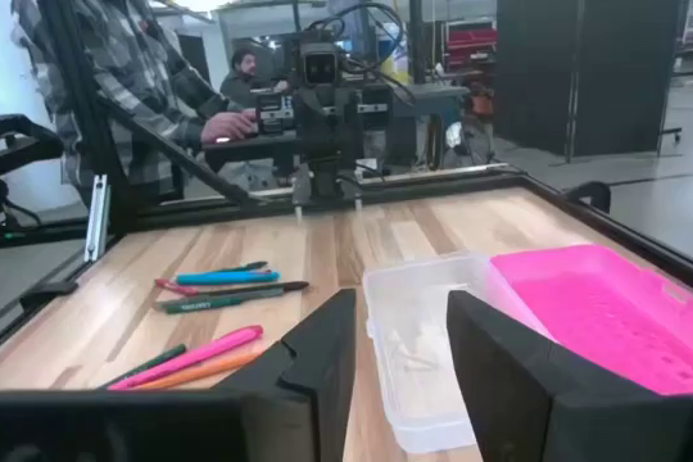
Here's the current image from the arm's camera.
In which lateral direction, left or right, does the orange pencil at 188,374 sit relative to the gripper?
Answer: left
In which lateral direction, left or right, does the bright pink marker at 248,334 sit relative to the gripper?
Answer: left
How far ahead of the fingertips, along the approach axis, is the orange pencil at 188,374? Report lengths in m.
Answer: roughly 0.202 m
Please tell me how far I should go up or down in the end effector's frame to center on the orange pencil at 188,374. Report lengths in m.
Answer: down by 0.189 m
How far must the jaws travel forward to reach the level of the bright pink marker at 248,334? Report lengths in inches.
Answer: roughly 9.8 in
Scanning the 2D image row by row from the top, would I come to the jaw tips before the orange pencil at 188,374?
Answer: yes
